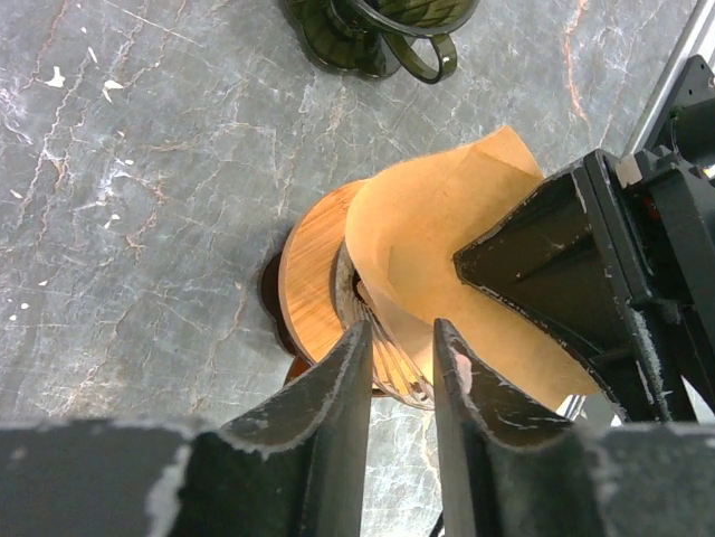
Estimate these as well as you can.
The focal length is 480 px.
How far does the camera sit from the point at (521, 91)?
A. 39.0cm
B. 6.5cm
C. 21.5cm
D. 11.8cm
A
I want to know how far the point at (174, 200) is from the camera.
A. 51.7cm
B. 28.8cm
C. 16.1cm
B
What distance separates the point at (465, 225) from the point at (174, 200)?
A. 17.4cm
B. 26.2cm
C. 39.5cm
A
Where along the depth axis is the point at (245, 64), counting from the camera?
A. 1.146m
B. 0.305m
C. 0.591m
B
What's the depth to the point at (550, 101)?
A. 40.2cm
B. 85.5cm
A
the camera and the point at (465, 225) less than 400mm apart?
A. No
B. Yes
B
